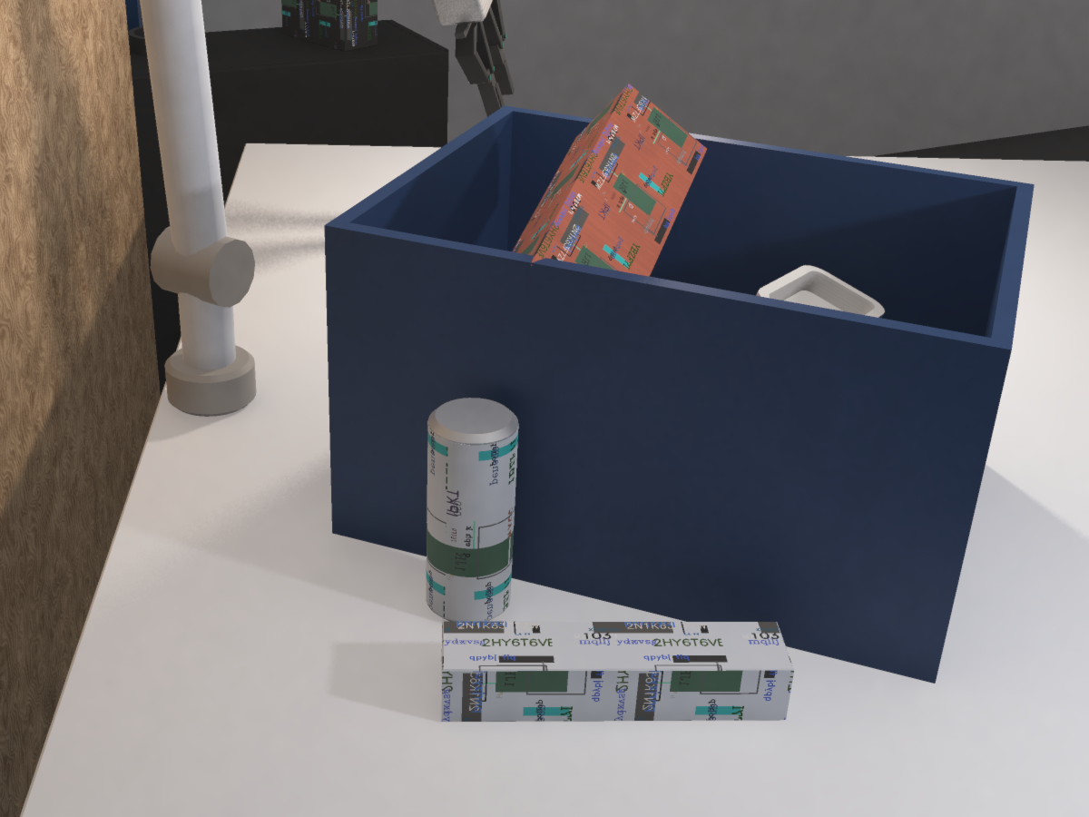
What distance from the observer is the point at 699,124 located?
4098 millimetres

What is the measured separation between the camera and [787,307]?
756mm

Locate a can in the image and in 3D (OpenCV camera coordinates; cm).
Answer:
[470, 508], at (-4.3, 5.9, 80.8)

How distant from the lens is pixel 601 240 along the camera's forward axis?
0.835 m

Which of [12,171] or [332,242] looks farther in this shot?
[12,171]

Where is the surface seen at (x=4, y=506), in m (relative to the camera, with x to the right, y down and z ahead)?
(-0.438, 0.080, 1.123)

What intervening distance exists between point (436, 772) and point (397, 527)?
0.706 ft

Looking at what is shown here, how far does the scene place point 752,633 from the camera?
797mm

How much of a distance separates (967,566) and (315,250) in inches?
28.91

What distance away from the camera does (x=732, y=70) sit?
4.073 m

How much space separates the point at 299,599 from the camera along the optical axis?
86.6 centimetres

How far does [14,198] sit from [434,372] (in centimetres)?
50.2

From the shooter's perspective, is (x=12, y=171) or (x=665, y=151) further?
(x=12, y=171)

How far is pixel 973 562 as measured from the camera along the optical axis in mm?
942

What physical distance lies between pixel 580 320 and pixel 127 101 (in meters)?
1.012

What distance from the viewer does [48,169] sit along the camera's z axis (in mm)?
1259

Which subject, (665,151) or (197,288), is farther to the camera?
(197,288)

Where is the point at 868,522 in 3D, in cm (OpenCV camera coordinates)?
(18.6, 6.5, 79.3)
